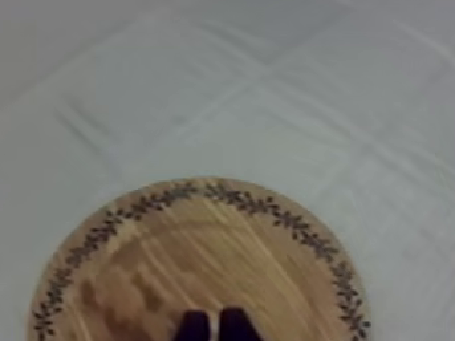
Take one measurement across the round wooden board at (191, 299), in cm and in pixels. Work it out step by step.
Physical size ~ 33.1 cm
Edges: (30, 313), (361, 286)
Apparent size = sqrt((361 - 30)**2 + (313 - 286)**2) = 332 px
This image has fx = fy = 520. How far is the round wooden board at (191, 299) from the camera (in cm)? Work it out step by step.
Distance = focal length * physical size / apparent size = 520 * 33.1 / 332 = 51.8 cm
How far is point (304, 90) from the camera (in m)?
0.64
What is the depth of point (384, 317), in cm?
46.8
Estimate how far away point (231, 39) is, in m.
0.71
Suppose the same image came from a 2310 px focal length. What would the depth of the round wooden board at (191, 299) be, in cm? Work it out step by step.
Distance = focal length * physical size / apparent size = 2310 * 33.1 / 332 = 230.3 cm
